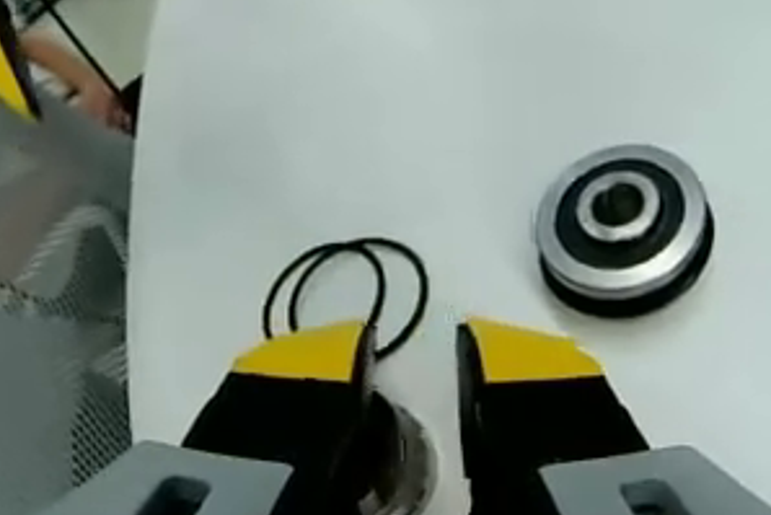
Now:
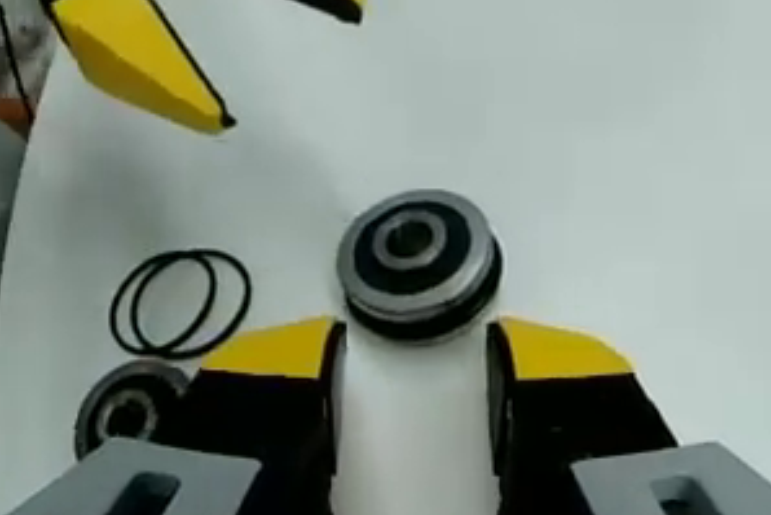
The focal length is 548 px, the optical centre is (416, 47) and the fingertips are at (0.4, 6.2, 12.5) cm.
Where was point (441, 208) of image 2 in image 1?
[649, 167]
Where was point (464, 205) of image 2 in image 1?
[672, 163]
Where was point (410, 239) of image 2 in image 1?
[618, 205]
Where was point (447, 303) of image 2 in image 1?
[661, 277]
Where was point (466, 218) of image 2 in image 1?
[677, 179]
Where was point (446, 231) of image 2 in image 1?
[658, 195]
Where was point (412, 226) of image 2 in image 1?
[620, 190]
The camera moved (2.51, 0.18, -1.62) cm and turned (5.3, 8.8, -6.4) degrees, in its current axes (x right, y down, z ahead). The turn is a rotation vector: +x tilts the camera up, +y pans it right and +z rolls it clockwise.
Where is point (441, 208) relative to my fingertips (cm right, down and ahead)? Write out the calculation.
Match in image 1: (649, 167)
Lens distortion: too large to triangulate
Estimated depth ≈ 14.5 cm
Right of the camera = (x - centre x) × depth / focal length = (441 - 416) × 14.5 / 548 = 0.7 cm
Down from the camera = (y - centre y) × depth / focal length = (208 - 47) × 14.5 / 548 = 4.3 cm
From the fingertips = (right, down, depth) - fingertips = (0.7, 4.3, 14.5) - (0.4, 6.2, 12.5) = (0.3, -1.9, 2.0) cm
Between the fingers? no
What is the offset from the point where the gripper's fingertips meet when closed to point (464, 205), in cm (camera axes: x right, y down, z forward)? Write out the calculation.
Match in image 1: (672, 163)
Lens distortion: too large to triangulate
Estimated depth ≈ 14.4 cm
Right of the camera ≈ 1.3 cm
Down from the camera ≈ 4.3 cm
From the fingertips = (right, down, depth) - fingertips = (1.3, 4.3, 14.4) - (0.4, 6.2, 12.5) = (0.9, -1.9, 1.9) cm
Between the fingers? no
